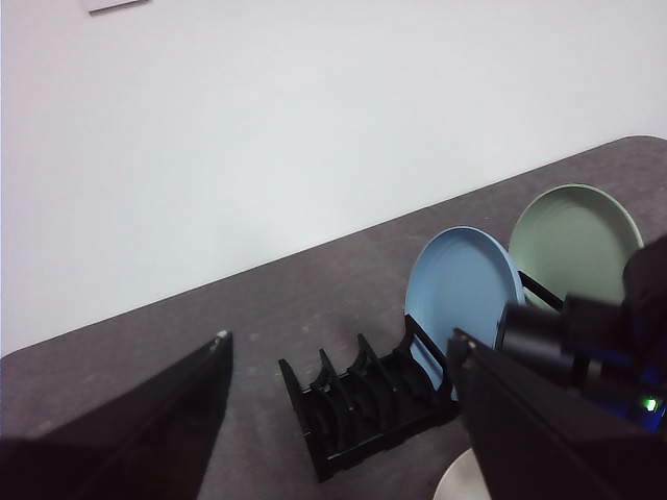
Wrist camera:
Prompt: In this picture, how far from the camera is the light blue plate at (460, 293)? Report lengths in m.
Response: 0.584 metres

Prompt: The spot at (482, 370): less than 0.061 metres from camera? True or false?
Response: false

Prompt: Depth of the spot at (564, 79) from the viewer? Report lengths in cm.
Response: 94.5 centimetres

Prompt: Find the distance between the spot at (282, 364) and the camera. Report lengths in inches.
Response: 22.7 inches

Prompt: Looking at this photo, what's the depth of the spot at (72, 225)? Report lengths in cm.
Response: 77.3 centimetres

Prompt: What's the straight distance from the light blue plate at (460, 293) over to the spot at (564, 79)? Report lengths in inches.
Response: 24.0 inches

